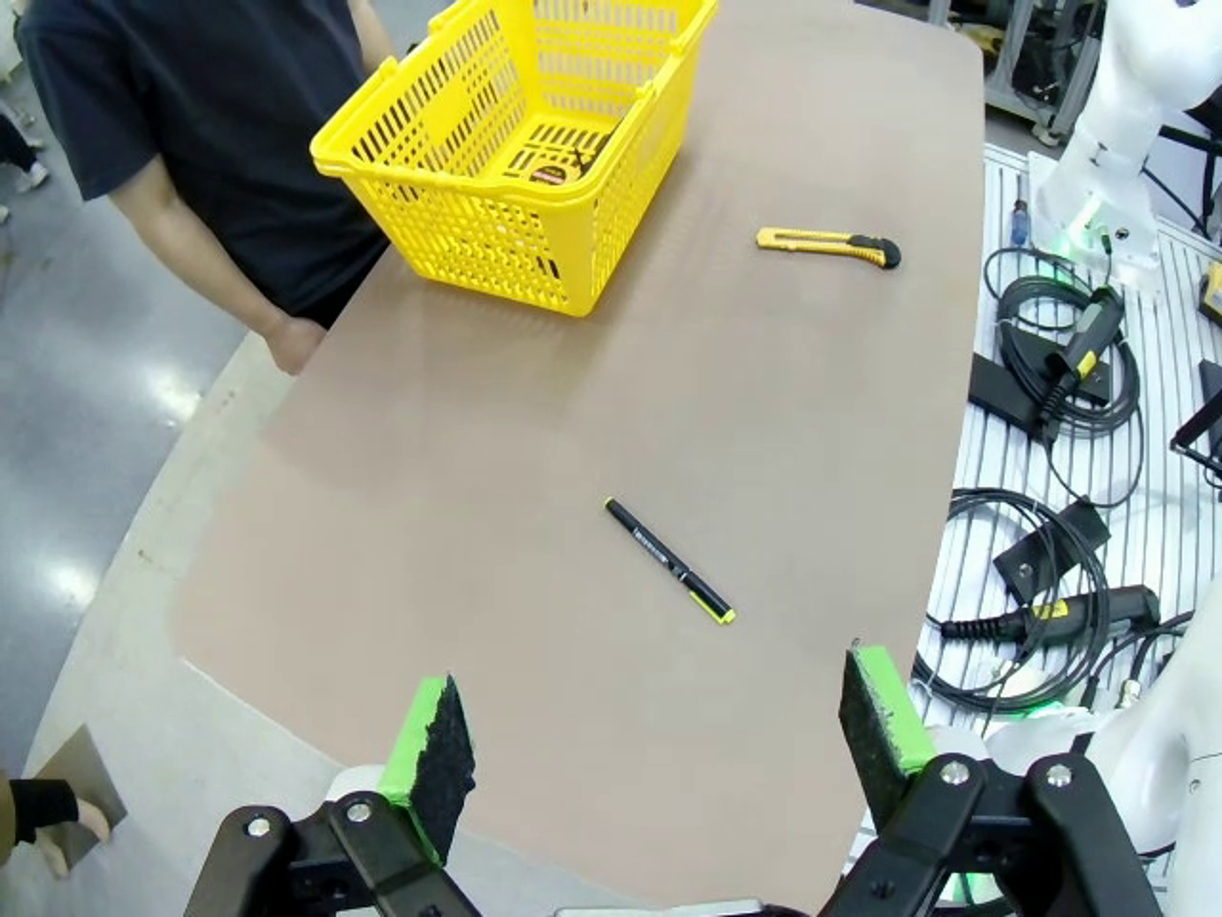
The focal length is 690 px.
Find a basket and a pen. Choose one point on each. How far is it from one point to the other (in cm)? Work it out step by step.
Basket: at (520, 144), depth ≈ 73.7 cm
Pen: at (669, 558), depth ≈ 51.4 cm
Gap across the image ≈ 46.4 cm
Depth gap = 73.7 - 51.4 = 22.3 cm
Straight-line distance = √(gap across the image² + depth gap²) = √(46.4² + 22.3²) = 51.5 cm
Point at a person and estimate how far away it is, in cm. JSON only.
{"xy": [193, 134], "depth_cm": 58.5}
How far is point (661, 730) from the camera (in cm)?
46.6
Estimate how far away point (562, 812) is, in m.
0.445
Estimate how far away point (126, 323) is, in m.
1.963
